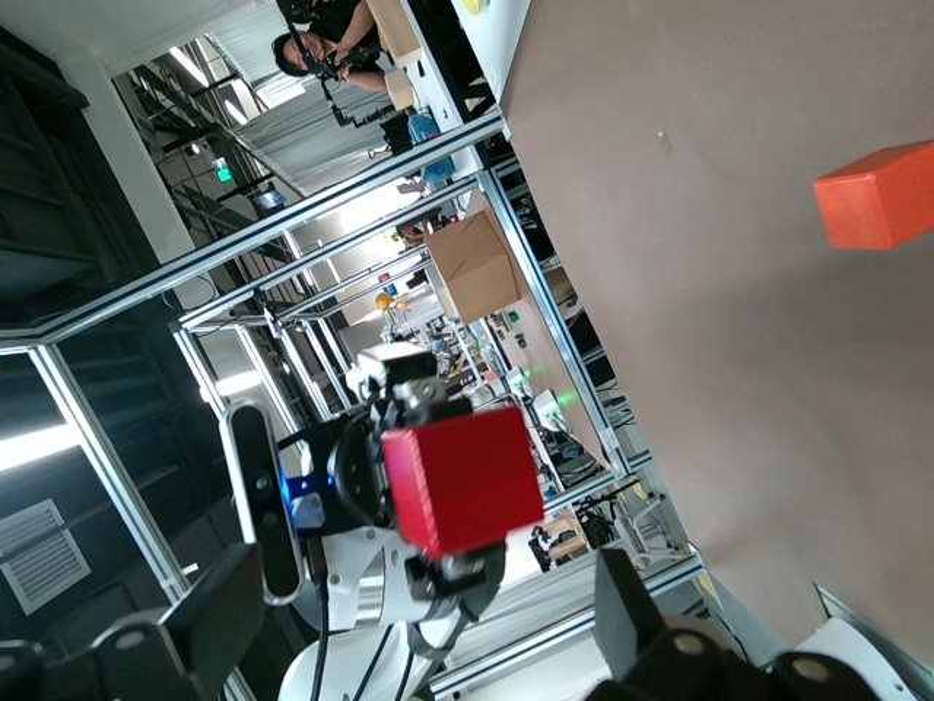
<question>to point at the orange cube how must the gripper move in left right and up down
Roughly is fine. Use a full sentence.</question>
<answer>The offset is 253 millimetres to the right and 129 millimetres up.</answer>
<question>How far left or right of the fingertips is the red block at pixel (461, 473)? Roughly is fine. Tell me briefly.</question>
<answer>8 millimetres to the right, roughly.</answer>
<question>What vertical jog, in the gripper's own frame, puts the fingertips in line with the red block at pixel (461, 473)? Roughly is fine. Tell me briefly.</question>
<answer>The red block at pixel (461, 473) is 16 millimetres up.</answer>
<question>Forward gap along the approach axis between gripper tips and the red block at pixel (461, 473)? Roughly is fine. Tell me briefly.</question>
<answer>29 millimetres from the fingertips.</answer>
